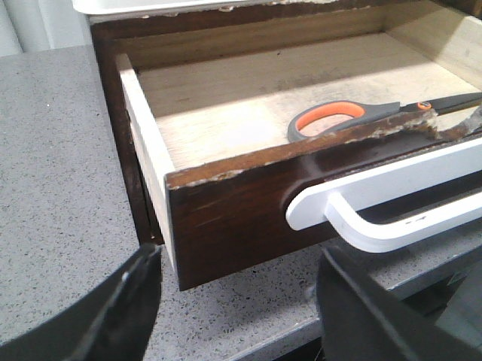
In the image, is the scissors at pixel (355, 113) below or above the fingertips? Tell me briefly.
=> The scissors at pixel (355, 113) appears above the fingertips in the image.
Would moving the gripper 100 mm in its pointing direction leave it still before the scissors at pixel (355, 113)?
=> Yes.
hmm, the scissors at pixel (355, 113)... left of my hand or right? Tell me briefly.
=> To center on the scissors at pixel (355, 113), the arm must translate right.
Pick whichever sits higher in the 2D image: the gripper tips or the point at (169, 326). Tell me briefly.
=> The gripper tips are higher in the 2D image.
